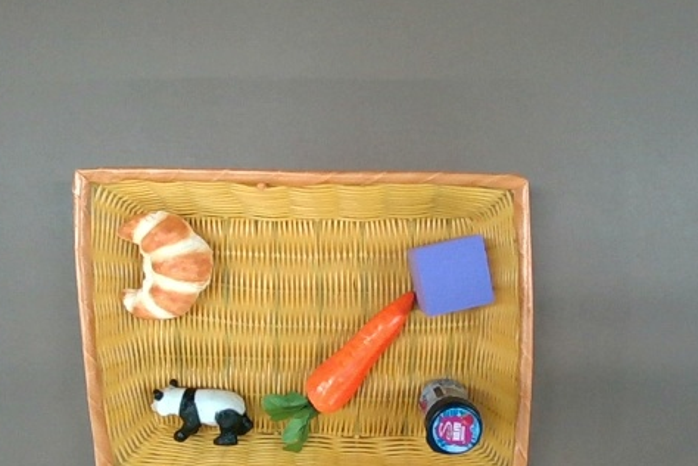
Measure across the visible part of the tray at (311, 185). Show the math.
Real span: about 39.9 cm
Opposite edges: (81, 327), (533, 333)
Apparent span = sqrt((533 - 81)^2 + (333 - 327)^2) = 452 px
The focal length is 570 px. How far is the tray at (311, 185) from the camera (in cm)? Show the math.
Distance = focal length * real span / apparent span = 570 * 39.9 / 452 = 50.3 cm
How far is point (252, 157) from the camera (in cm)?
54.9
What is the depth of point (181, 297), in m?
0.518
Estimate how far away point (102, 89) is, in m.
0.540
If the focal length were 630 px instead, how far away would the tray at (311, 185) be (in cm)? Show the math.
Distance = focal length * real span / apparent span = 630 * 39.9 / 452 = 55.6 cm
